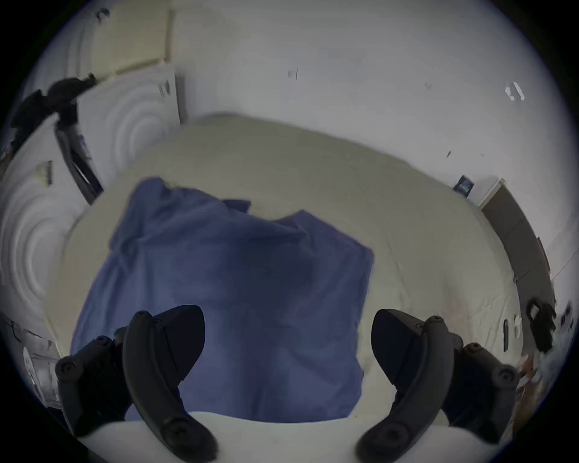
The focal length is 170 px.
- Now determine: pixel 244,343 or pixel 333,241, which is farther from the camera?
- Pixel 333,241, by depth.
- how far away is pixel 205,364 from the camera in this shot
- Pixel 205,364 sits about 16.2 centimetres away.
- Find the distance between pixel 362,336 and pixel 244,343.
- I'd say 17.8 centimetres.
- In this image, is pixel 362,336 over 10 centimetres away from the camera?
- yes
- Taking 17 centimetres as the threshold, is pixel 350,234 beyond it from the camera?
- yes
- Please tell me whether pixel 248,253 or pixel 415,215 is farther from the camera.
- That's pixel 415,215.
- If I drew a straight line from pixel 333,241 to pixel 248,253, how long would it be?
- 15.4 centimetres
